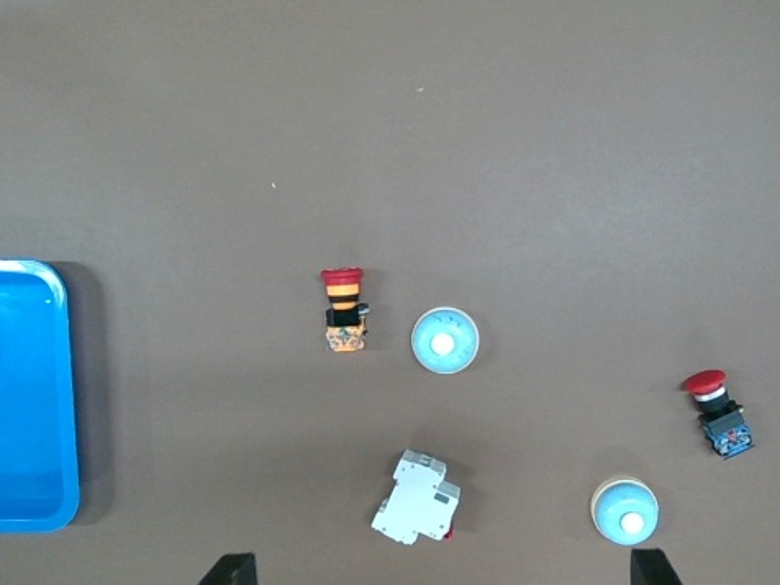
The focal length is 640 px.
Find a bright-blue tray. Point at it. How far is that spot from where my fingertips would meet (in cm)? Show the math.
Where the fingertips would meet: at (443, 562), depth ≈ 16.4 cm
Bright-blue tray: at (17, 439), depth ≈ 63.1 cm
Forward = object depth - fingertip depth = 63.1 - 16.4 = 46.7 cm
Right of the fingertips ≈ -46.0 cm
Down from the fingertips ≈ 4.9 cm
Total distance = √(forward² + right² + down²) = √(46.7² + (-46.0)² + 4.9²) = 65.7 cm
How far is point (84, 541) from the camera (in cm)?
64.2
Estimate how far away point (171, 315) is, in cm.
61.9
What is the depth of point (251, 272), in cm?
61.3
